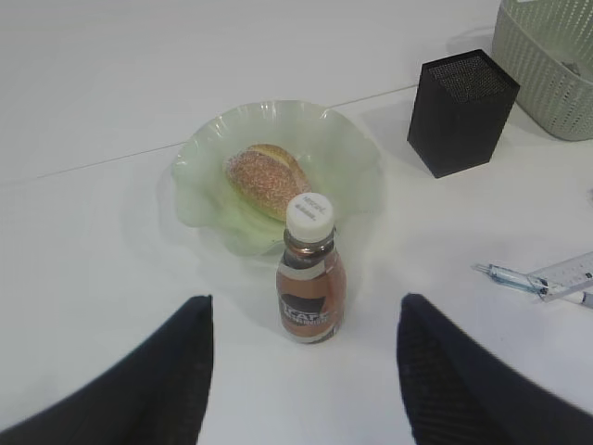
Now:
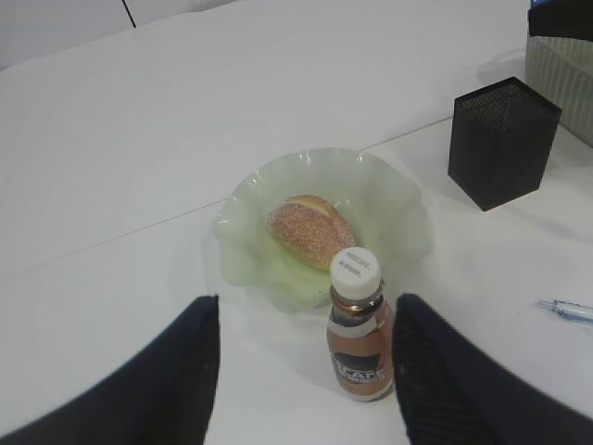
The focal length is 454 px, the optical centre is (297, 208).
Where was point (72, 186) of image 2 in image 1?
[22, 113]
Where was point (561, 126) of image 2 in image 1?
[517, 104]
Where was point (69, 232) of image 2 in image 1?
[17, 159]
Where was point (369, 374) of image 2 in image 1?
[312, 316]
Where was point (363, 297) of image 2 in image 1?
[315, 240]
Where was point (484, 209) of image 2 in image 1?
[436, 177]
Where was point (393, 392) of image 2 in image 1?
[334, 336]
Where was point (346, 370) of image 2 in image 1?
[291, 311]
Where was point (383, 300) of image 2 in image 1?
[333, 247]
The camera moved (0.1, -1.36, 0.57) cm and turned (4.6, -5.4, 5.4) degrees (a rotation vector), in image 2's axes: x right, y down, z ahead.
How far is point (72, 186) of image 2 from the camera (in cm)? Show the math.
Same point in image 1: (22, 113)
Lens distortion: small
Corrected for the turn = (22, 113) rotated by (-4.6, 5.4, -5.4) degrees = (75, 177)
Parallax in y = 177 - 186 = -9 px, too small to triangulate
Estimated depth ~ 66.1 cm
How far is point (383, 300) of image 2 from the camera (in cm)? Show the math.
Same point in image 1: (333, 247)
Lens distortion: small
Corrected for the turn = (333, 247) rotated by (-4.6, 5.4, -5.4) degrees = (382, 279)
Parallax in y = 279 - 300 = -21 px
Pixels from centre = 279 - 208 = 71 px
Depth = (focal length * move down - pixels from centre * move ahead) / parallax = (454 * (-1.36) - 71 * 0.57) / (-21) = (-617.44 - 40.47) / (-21) = -657.91 / (-21) = 31.3 cm
